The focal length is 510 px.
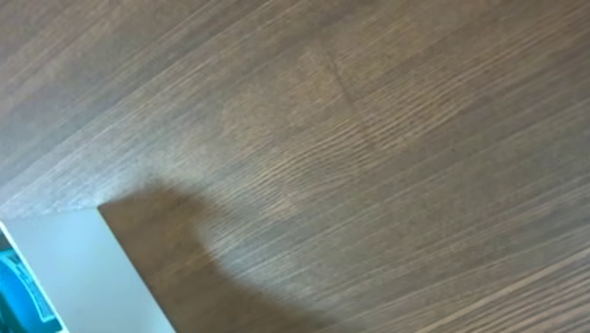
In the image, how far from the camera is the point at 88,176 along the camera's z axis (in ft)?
1.43

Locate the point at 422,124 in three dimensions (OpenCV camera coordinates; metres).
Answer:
(0.091, -0.029, 0.360)

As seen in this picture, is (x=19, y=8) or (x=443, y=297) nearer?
(x=443, y=297)

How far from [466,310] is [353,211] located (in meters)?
0.11

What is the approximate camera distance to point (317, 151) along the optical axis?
0.38 metres

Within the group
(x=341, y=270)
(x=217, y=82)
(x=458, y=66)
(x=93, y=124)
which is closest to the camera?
(x=458, y=66)

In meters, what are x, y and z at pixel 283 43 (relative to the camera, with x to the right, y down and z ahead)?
(-0.009, -0.093, 0.387)

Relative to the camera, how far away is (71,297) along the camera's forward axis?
13.49 inches

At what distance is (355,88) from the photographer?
0.37 metres

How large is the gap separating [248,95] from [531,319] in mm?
259

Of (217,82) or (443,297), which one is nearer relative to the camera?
(443,297)

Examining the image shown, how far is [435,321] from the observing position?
14.15 inches

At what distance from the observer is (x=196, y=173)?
1.336 feet

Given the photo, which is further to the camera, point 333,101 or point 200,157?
point 200,157

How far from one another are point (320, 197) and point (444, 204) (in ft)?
0.29

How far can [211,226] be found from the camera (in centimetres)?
40.5

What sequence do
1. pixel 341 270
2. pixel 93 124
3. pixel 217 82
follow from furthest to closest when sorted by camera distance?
1. pixel 93 124
2. pixel 217 82
3. pixel 341 270

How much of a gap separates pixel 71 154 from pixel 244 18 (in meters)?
0.19

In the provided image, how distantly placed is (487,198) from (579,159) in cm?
6.4

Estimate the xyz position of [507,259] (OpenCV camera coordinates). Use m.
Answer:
(0.147, 0.064, 0.346)

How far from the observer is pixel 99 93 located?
1.411ft

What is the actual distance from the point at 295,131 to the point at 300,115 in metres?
0.01

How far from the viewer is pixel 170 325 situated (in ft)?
1.36
